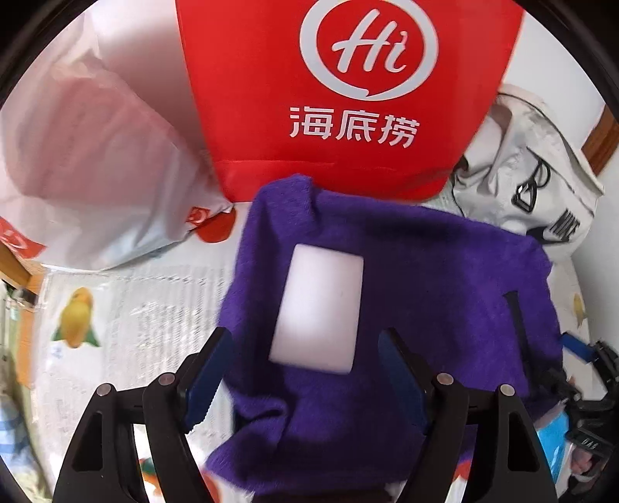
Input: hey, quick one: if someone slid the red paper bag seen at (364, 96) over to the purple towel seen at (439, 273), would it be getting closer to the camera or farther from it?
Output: Farther.
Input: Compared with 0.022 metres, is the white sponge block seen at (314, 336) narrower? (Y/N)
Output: N.
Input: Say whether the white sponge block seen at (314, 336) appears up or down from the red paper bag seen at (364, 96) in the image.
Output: Down.
